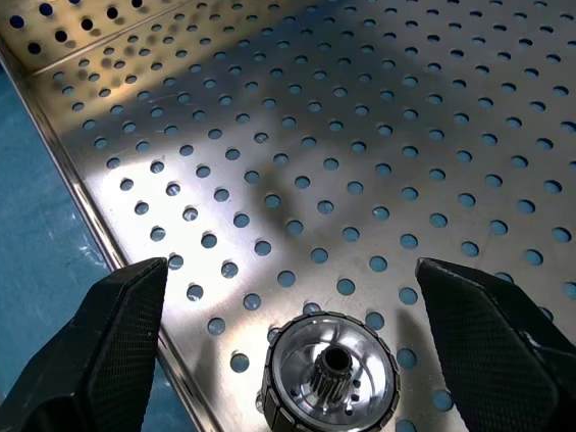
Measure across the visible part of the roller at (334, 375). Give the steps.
Actual span ≈ 3.8 cm
Edges: (273, 431), (377, 337)
Span in pixels = sqrt((377 - 273)^2 + (431 - 337)^2) = 140 px
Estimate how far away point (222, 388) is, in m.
0.122
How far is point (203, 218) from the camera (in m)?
0.155
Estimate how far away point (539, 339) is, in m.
0.065
